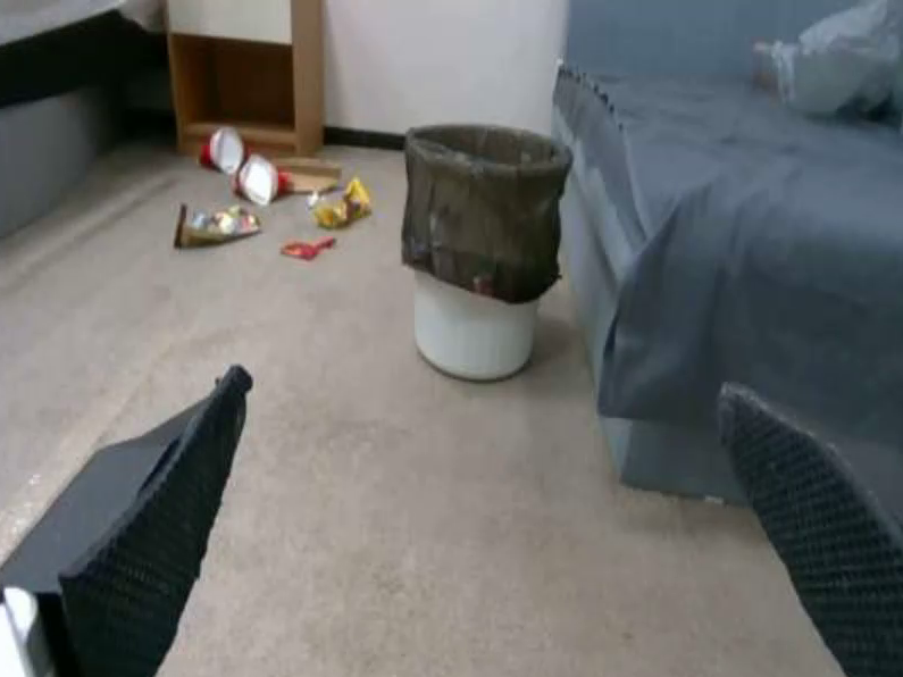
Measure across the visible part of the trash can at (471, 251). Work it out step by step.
Actual size ≈ 23.1 cm
Endpoints: (402, 249), (557, 255)
Size in pixels = √((557 − 402)² + (255 − 249)²) = 155 px
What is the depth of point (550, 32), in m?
1.780
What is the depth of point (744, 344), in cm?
57.2
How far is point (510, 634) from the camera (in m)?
0.529
